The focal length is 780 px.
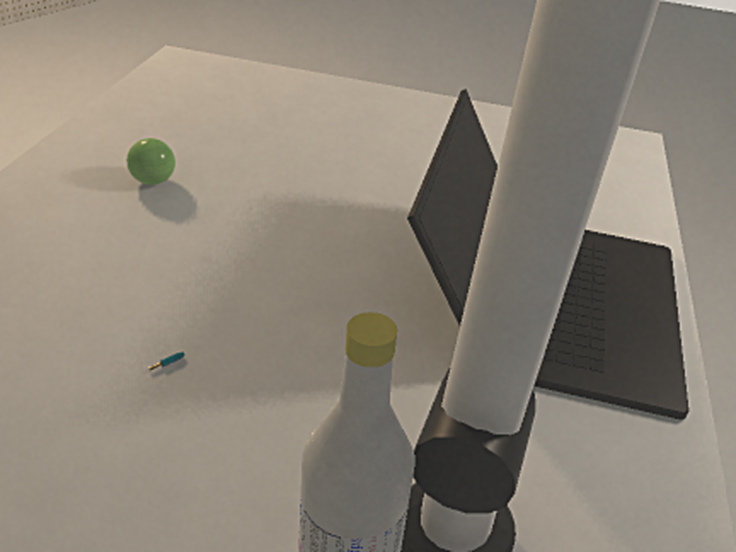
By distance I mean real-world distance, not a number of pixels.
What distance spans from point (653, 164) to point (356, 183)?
527 mm

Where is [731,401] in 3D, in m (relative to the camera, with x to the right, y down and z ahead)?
(0.903, 0.311, 1.885)

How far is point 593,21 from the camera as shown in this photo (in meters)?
0.373

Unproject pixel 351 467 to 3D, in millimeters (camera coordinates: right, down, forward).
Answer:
(-10, 120, 493)

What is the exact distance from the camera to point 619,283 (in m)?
1.002

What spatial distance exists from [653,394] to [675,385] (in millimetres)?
34

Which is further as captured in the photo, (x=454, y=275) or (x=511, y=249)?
(x=454, y=275)

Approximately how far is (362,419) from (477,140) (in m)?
0.619

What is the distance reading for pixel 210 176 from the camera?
116.1 centimetres

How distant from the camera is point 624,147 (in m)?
1.350

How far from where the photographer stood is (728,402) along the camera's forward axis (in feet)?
6.167

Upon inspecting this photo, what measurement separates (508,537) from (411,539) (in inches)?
3.28

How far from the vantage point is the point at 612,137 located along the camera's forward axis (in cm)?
42.4

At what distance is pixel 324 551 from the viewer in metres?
0.537

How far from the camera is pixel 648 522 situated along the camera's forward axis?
0.724 metres
